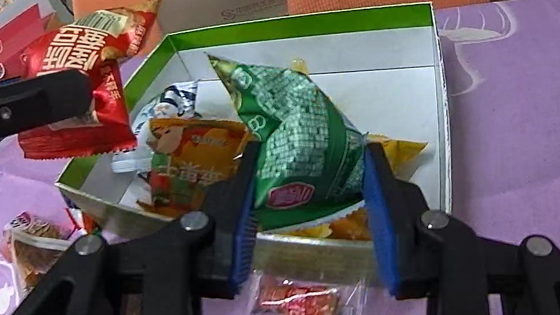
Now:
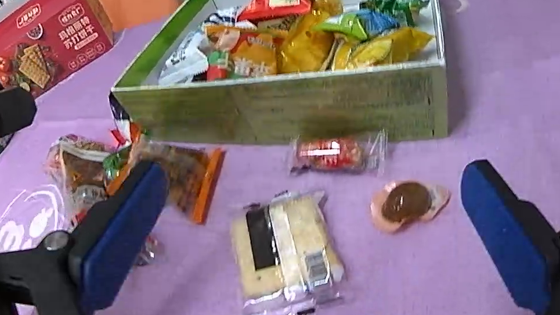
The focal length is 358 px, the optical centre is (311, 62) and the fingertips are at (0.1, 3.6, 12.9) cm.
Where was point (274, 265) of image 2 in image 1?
out of view
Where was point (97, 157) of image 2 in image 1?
[51, 245]
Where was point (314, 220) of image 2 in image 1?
out of view
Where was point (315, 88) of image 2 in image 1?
[280, 244]
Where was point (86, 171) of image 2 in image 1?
[39, 262]
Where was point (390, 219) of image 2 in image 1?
out of view
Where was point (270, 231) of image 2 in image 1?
out of view
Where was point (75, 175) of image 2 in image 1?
[28, 268]
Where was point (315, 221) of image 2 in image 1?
out of view
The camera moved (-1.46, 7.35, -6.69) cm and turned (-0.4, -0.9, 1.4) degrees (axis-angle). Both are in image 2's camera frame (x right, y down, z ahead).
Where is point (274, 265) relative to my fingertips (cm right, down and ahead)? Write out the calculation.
In image 1: out of view, so can't triangulate
Depth by eye ≈ 18.2 cm
Right of the camera ≈ -2.1 cm
Down from the camera ≈ 11.7 cm
From the fingertips = (right, down, depth) − fingertips = (-2.1, 11.7, 18.2) − (0.1, 3.6, 12.9) = (-2.2, 8.1, 5.3) cm
If I closed now, would that point be between the fingertips? no
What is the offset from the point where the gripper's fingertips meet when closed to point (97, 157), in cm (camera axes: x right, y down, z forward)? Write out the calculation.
In image 1: (51, 245)
Lens distortion: too large to triangulate
Depth by eye ≈ 28.8 cm
Right of the camera ≈ -20.4 cm
Down from the camera ≈ 9.1 cm
From the fingertips = (right, down, depth) − fingertips = (-20.4, 9.1, 28.8) − (0.1, 3.6, 12.9) = (-20.5, 5.5, 15.9) cm
If I closed now, would that point be between the fingertips? no
